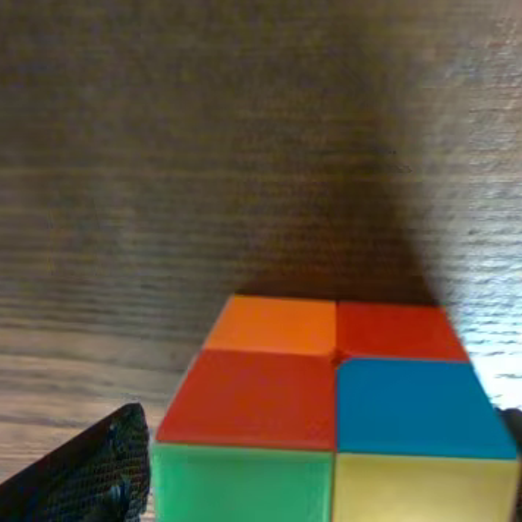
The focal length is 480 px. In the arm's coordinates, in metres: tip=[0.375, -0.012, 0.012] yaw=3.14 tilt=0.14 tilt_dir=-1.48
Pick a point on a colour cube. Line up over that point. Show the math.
Colour cube: pixel (333, 425)
Spot straight below the gripper: (325, 371)
Offset right in the image ≈ 0.002 m
Offset up in the image ≈ 0.017 m (as if seen from straight overhead; perspective puts the point's pixel below the landing spot)
Image right, in the arm's axes = (cos(yaw), sin(yaw)) = (cos(3.14), sin(3.14)) = (-1.000, 0.002)
Image up, in the arm's axes = (-sin(yaw), cos(yaw)) = (-0.002, -1.000)
Move = offset right × image right + offset up × image up = 0.002 × (-1.000, 0.002) + 0.017 × (-0.002, -1.000) = (-0.002, -0.017) m
New position = tip + move = (0.375, -0.012) + (-0.002, -0.017) = (0.373, -0.029) m
Length of the move = √((-0.002)² + (-0.017)²) = 0.017 m
Lined up before the move (within 0.02 m)? 0.017 < 0.02, so yes
